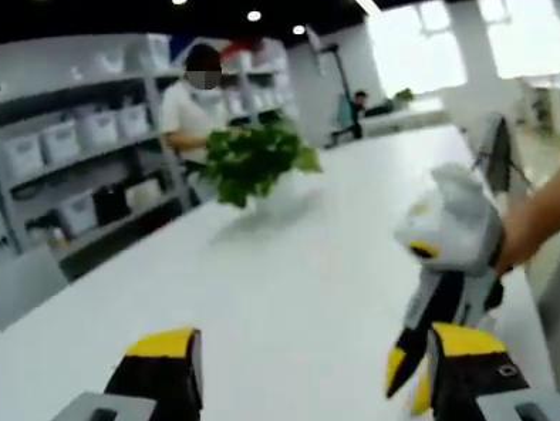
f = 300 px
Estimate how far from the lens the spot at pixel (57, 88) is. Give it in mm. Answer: 1561
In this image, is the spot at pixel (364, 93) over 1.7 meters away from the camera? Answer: Yes
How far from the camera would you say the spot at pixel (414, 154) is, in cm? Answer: 116.3
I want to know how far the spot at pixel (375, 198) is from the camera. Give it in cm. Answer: 81.3
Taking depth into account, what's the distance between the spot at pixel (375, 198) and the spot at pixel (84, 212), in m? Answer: 2.125
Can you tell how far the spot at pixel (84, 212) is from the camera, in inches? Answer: 77.9
